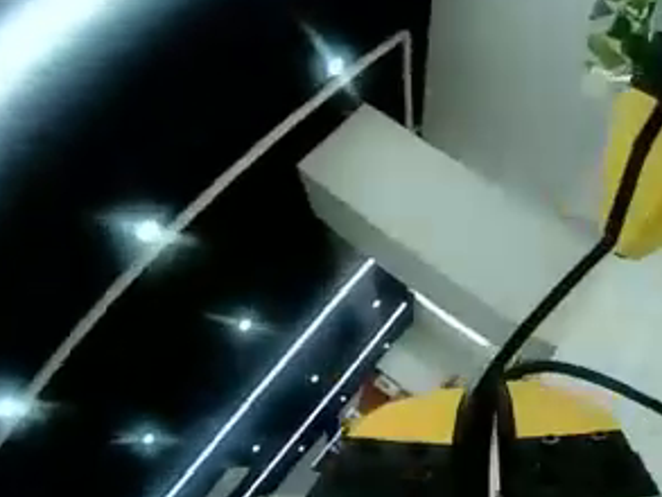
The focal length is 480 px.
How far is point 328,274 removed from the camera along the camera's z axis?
4.868 metres

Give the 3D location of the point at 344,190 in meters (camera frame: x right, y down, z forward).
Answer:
(0.090, -0.380, 3.172)

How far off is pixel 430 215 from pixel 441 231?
13.1 cm

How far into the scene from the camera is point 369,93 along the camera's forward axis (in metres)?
3.581

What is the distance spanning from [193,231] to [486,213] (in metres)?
2.009

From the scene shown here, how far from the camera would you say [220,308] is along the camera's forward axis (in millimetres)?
3987

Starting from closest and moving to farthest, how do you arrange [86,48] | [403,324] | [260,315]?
[86,48] < [260,315] < [403,324]

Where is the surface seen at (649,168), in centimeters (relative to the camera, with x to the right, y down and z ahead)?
(8.7, -2.0, 10.9)

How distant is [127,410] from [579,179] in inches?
168.01

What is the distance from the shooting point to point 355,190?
124.10 inches

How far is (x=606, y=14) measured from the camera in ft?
2.336

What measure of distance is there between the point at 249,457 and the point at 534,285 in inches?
166.92

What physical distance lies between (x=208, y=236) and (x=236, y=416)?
2377 millimetres

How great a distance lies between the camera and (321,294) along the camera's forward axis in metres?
4.992

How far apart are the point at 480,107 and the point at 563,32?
3.827ft

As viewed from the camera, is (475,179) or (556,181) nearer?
(475,179)

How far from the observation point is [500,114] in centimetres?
340.9

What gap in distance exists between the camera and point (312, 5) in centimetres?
262.3

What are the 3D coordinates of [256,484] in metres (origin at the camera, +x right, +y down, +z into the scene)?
(-1.067, 2.774, 5.144)

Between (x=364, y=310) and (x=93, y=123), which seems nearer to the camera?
(x=93, y=123)

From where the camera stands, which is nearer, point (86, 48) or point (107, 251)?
point (86, 48)

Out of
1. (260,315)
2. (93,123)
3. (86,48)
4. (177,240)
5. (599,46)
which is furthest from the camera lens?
(260,315)

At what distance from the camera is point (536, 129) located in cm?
321.3
